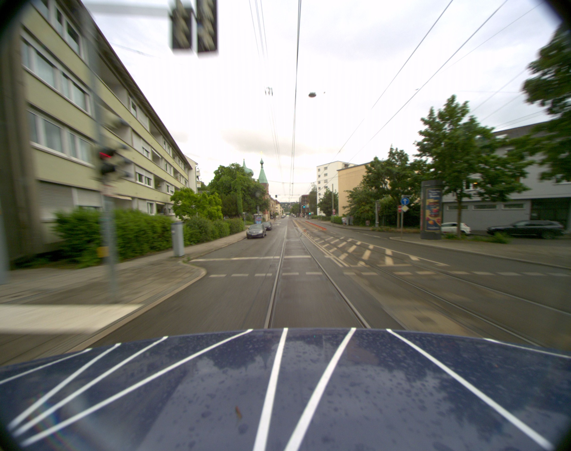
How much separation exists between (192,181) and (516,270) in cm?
4963

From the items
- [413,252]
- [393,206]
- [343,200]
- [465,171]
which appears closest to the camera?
[413,252]

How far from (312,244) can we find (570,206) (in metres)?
26.4

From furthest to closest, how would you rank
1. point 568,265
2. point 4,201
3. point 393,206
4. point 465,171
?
point 393,206
point 465,171
point 568,265
point 4,201

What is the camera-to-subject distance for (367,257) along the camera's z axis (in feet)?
32.6

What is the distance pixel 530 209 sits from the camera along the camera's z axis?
72.8 feet

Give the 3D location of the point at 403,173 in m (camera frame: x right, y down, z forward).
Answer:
(13.76, -6.36, 23.62)

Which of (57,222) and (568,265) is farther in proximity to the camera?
(568,265)

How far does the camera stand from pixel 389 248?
13.0 m

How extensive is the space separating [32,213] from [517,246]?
26.5 metres

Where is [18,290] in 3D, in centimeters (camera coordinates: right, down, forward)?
(-699, 163, 524)

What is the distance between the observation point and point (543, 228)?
17.8m

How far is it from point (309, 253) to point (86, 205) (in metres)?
11.9

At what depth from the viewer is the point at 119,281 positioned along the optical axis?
6.06 m

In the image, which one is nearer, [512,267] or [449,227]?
[512,267]

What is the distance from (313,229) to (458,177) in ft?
67.9

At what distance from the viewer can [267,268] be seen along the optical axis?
7.53 meters

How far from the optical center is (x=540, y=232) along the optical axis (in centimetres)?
1792

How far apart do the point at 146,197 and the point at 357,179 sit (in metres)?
38.4

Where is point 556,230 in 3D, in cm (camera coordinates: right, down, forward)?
(2330, 20, 1729)

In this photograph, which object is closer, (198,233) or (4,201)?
(4,201)

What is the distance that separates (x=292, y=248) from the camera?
43.0 feet

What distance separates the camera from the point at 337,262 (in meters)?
8.64
